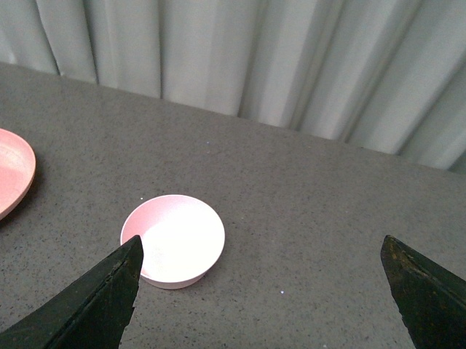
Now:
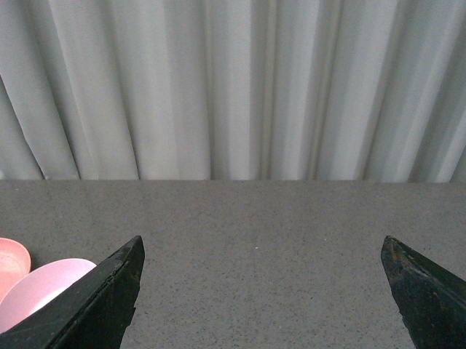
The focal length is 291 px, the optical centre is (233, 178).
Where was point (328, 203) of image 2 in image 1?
[358, 173]
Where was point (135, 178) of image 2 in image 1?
[157, 96]
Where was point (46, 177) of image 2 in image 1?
[61, 73]
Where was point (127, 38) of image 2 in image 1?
out of view
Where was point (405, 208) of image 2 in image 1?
[439, 198]
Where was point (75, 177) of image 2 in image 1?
[92, 80]
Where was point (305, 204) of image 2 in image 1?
[333, 168]
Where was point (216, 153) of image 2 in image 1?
[250, 88]
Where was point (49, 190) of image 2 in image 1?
[63, 88]
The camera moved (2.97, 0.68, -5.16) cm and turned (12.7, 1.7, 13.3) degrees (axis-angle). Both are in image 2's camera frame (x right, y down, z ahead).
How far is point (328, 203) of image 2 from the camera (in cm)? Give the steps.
Match in image 1: (358, 173)
Lens distortion: small
Without the rotation = (358, 173) rotated by (-12.7, -1.7, -13.3) degrees = (352, 209)
Shift in x = 352 - 328 = 24 px
Pixels from centre = 352 - 233 = 119 px
Depth = (focal length · move right - pixels from centre · move ahead) / shift = (291 · 2.97 - 119 · (-5.16)) / 24 = (864.27 - (-614.04)) / 24 = 1478.31 / 24 = 61.6 cm
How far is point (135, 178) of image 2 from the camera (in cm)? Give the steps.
Match in image 1: (157, 96)
Lens distortion: small
Without the rotation = (157, 96) rotated by (-12.7, -1.7, -13.3) degrees = (141, 182)
Shift in x = 141 - 135 = 6 px, too small to triangulate
Depth ≈ 72.1 cm
